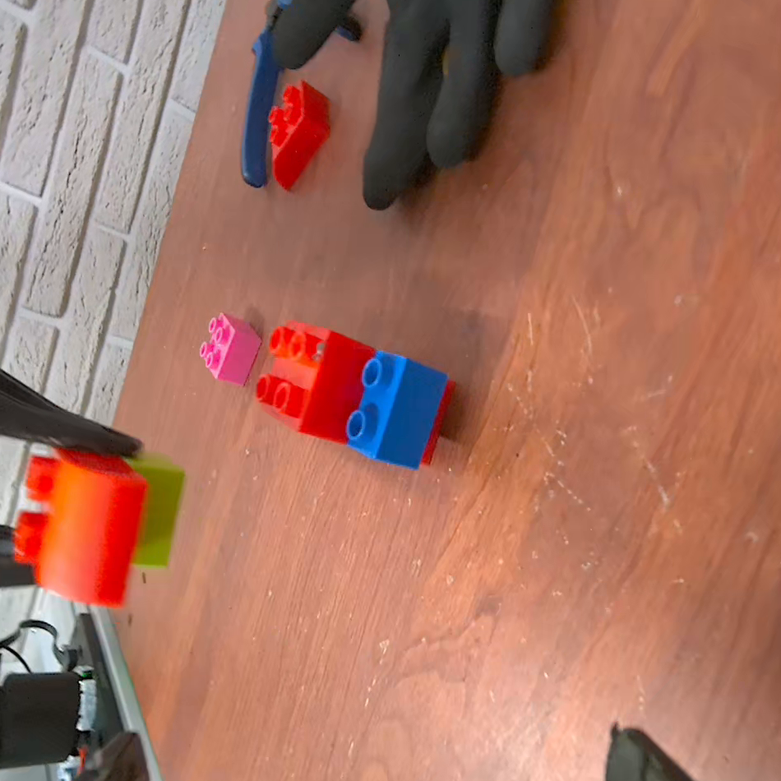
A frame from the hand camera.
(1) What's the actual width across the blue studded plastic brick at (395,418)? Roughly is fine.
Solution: 24 mm.
